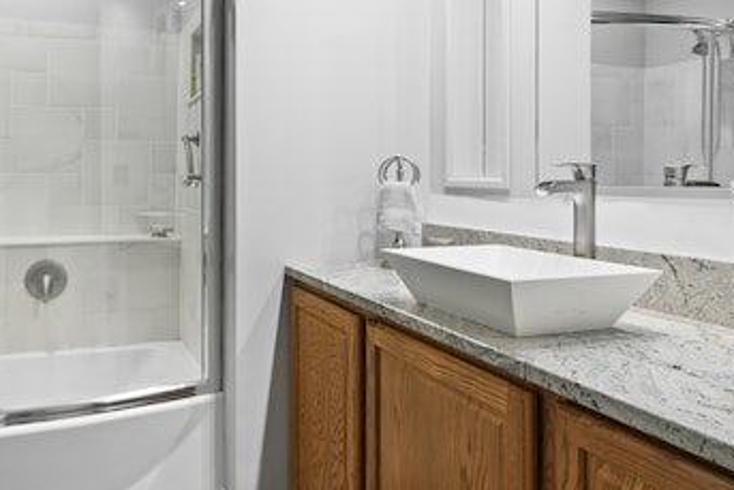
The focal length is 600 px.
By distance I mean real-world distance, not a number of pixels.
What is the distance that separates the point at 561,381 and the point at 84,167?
1.65 m

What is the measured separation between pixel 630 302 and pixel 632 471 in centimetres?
44

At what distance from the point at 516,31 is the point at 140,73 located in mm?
1257

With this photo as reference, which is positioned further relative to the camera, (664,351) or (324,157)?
(324,157)

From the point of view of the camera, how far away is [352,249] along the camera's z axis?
2.13 meters

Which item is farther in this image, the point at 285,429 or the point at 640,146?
the point at 285,429

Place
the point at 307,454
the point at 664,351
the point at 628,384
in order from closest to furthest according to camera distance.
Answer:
the point at 628,384, the point at 664,351, the point at 307,454

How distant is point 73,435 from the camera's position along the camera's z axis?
185cm

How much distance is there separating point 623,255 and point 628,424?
2.53 ft

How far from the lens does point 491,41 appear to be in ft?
6.60

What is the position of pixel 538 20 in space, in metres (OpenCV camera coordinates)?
(0.49, -0.67, 1.81)

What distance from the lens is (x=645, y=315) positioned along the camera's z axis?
1483 millimetres

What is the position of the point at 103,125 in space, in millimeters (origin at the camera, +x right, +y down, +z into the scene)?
(-927, -419, 1946)

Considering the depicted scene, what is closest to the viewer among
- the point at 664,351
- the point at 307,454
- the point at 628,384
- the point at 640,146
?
the point at 628,384

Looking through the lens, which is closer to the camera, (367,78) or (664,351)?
(664,351)

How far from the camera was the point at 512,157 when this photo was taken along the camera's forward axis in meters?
1.94

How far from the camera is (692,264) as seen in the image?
1437 mm

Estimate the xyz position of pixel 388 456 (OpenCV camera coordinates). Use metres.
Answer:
(0.03, 0.47, 1.47)

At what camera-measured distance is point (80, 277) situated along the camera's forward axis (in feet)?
6.59

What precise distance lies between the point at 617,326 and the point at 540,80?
811 mm

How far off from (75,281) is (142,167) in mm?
464

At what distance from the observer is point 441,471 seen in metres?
1.27

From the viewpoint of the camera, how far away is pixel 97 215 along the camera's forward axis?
199 cm
